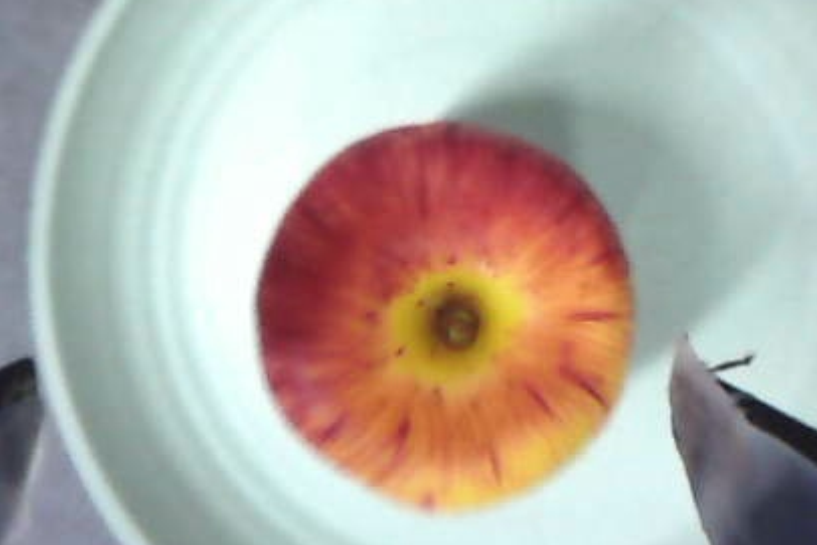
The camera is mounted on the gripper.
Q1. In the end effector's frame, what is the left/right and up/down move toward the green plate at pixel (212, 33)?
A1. left: 3.6 cm and up: 3.4 cm

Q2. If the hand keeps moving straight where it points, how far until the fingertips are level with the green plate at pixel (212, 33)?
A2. 9.9 cm

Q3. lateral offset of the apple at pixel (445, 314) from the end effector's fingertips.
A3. right: 1.4 cm

